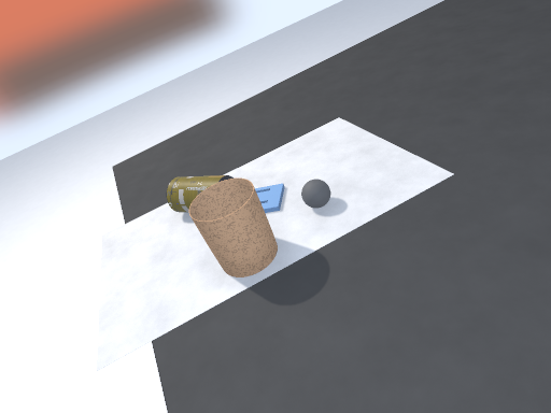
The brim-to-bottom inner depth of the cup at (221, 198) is 10.1 cm.
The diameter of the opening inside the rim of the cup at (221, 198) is 8.9 cm.
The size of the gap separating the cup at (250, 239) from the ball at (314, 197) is 7.0 cm.
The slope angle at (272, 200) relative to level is 1°.
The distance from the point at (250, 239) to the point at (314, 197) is 13.0 cm.
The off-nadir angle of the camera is 56°.
